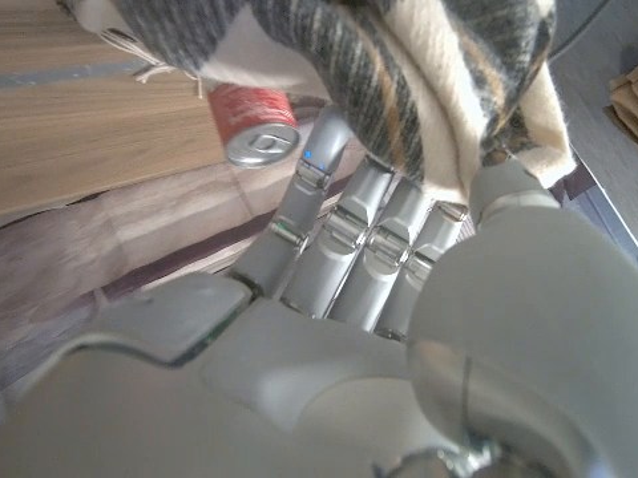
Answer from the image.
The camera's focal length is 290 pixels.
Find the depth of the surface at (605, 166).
152 cm
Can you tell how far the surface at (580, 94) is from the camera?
153 cm
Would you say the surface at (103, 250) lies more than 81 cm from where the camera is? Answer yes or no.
No
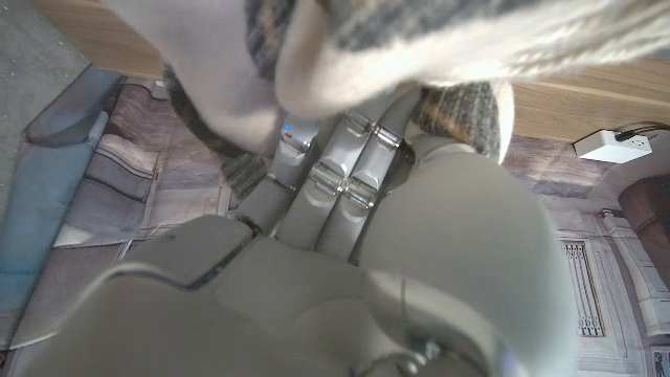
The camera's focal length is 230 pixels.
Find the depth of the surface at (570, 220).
57 cm
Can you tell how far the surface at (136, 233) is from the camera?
51 cm
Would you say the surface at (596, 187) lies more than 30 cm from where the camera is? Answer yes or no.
Yes
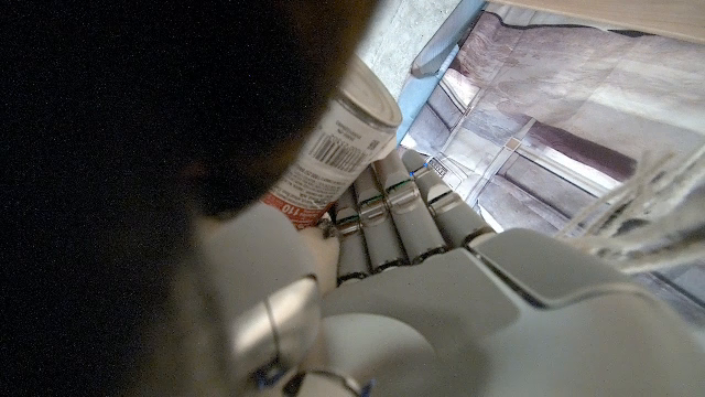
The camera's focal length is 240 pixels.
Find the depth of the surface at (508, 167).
54 cm
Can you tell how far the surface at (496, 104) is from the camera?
60 cm
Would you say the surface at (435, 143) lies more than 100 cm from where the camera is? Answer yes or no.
No
